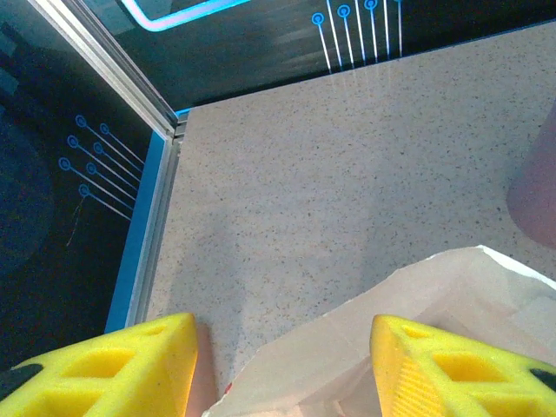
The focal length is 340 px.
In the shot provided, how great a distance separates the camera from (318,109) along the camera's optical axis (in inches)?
20.21

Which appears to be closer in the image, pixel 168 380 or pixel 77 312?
pixel 168 380

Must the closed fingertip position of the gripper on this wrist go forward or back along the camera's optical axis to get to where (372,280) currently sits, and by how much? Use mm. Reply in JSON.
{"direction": "forward", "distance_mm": 278}

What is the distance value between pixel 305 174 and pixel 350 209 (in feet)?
0.28

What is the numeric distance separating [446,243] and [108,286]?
0.45 meters

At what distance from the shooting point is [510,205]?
0.35 metres

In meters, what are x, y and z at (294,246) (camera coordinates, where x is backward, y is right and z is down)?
(-0.420, 0.021, 0.047)

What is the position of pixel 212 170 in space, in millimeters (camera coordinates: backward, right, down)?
(-526, -102, -58)

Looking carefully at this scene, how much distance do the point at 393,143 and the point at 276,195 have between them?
0.556ft

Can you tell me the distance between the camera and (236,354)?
382mm

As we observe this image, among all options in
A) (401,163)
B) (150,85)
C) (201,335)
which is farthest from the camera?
(150,85)

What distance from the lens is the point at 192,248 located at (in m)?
0.47

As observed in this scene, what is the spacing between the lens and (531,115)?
1.306 feet

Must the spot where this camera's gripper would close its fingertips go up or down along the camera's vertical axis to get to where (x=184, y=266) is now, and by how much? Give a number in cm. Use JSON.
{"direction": "down", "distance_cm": 4.5}

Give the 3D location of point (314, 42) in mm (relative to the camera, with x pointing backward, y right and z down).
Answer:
(-511, 55, -252)

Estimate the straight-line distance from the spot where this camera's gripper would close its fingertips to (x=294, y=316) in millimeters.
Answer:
301

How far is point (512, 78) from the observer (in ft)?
1.41

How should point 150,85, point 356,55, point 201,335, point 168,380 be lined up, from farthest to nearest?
point 150,85 > point 356,55 > point 201,335 > point 168,380

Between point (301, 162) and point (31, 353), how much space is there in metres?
0.39

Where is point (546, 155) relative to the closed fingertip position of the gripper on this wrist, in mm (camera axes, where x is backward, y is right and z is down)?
(-171, 211, -75)

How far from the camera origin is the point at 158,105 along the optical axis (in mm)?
604

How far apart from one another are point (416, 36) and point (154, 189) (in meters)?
0.48

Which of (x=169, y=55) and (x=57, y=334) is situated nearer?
(x=57, y=334)

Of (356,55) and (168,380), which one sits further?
(356,55)

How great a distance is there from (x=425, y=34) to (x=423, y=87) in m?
0.09

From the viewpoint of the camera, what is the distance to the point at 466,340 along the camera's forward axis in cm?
7.4

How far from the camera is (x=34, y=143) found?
40.4 cm
